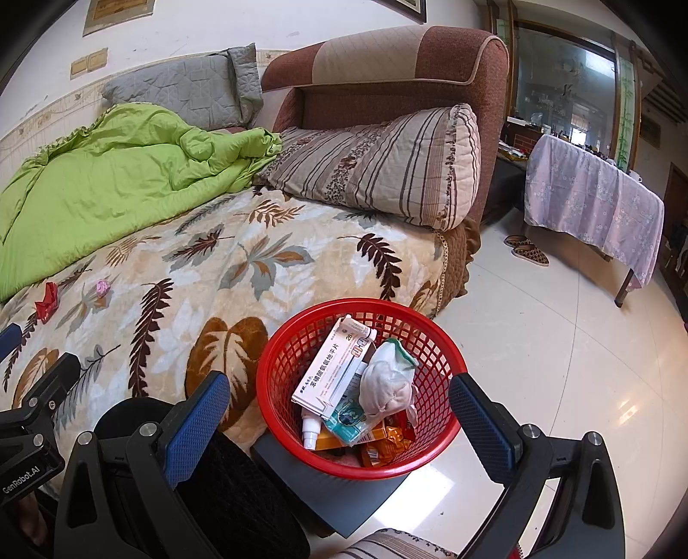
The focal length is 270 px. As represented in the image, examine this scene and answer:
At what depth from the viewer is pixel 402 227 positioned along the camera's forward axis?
49.6cm

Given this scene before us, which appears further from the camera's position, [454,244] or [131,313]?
[454,244]

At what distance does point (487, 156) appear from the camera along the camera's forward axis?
53.5cm

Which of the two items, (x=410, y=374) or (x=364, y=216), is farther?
(x=364, y=216)

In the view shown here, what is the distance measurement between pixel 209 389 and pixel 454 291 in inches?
23.68

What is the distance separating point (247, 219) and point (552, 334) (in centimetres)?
117.1

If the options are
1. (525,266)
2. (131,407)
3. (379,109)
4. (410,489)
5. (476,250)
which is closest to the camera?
(131,407)

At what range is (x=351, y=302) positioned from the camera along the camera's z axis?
0.318 meters

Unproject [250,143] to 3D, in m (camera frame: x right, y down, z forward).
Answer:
(-0.254, -0.439, 0.634)

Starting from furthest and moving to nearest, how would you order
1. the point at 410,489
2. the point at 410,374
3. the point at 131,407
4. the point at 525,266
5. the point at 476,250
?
the point at 525,266 → the point at 476,250 → the point at 410,489 → the point at 410,374 → the point at 131,407

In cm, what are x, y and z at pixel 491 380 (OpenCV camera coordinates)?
(47.6, 25.9, 69.8)

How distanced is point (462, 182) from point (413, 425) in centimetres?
42.3

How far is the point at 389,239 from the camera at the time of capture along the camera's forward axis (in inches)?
17.83

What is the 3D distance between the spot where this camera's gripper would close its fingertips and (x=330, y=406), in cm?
18.0

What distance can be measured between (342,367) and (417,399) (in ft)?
0.337

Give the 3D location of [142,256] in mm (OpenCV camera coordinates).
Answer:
(-386, -81, 409)

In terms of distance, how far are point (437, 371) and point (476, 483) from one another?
16.05 inches

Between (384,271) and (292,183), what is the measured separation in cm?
39.2

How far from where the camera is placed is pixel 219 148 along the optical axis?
0.610 meters

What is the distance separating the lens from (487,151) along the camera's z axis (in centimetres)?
52.0

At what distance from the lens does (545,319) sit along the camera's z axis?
892 mm

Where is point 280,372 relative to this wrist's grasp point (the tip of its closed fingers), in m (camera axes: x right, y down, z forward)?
(-0.066, 0.046, 0.146)

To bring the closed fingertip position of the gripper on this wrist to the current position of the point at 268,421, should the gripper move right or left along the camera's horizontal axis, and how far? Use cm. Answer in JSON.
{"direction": "left", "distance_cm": 6.0}

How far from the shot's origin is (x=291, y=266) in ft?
1.261

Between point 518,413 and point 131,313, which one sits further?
point 518,413

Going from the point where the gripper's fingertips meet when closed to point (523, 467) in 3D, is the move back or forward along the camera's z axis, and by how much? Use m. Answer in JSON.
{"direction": "back", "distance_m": 0.082}

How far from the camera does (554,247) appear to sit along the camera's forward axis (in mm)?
1378
